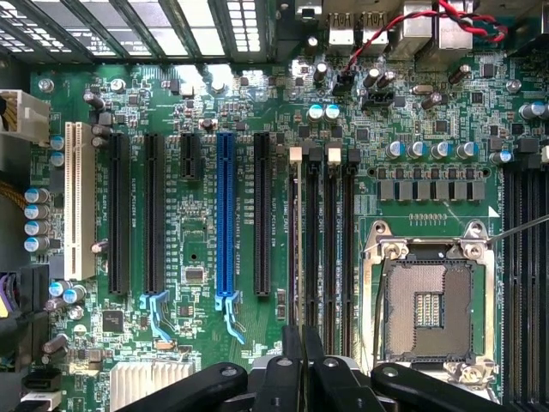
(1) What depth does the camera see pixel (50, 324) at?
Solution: About 194 millimetres.
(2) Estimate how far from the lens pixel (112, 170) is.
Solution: About 189 millimetres.
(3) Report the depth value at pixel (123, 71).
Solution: About 196 millimetres.
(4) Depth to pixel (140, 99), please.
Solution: About 196 millimetres.
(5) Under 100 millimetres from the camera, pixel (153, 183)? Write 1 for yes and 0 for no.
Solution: 0
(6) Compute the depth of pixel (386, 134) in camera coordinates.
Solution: About 195 millimetres.
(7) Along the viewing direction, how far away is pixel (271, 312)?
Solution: About 195 millimetres.
